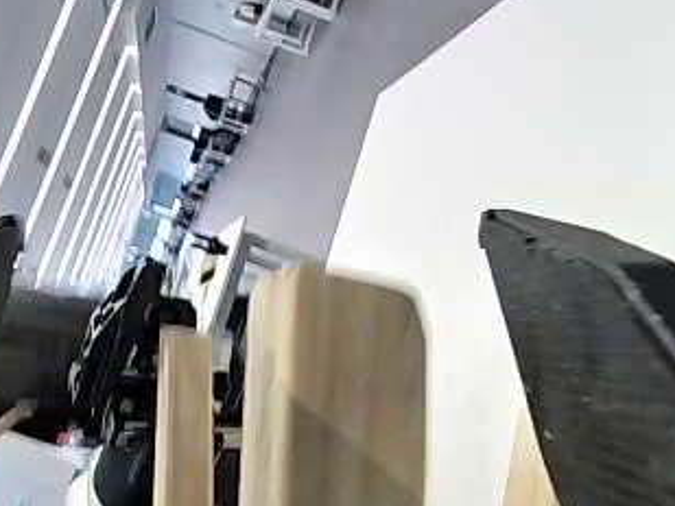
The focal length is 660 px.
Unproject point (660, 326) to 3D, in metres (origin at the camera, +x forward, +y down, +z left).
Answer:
(0.065, 0.006, -0.028)

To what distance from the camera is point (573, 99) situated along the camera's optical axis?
16.98 inches

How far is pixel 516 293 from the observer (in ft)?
0.296

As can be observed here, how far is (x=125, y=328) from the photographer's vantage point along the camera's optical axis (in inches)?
13.34

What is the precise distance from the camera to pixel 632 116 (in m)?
0.373

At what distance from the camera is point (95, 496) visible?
39.4cm

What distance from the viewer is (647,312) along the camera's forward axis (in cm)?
6.6

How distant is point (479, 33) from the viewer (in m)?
0.612

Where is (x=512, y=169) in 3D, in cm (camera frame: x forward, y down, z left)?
(47.2, -5.8, -11.7)

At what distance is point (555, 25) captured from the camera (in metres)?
0.482

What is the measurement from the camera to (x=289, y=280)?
117 mm
